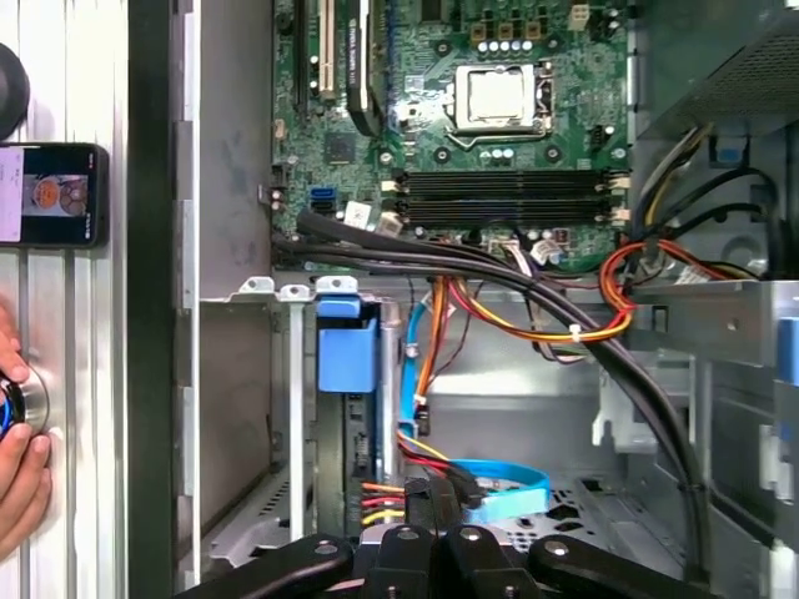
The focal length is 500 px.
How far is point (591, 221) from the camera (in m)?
0.329
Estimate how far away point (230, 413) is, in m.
0.286
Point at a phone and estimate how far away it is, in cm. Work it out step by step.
Pixel: (54, 184)
Endpoints: (54, 142), (54, 247)
Apparent span = 247 - 142 = 105 px
Real span ≈ 8.0 cm
Distance = focal length * real span / apparent span = 500 * 8.0 / 105 = 38.1 cm
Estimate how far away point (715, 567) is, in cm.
22.2
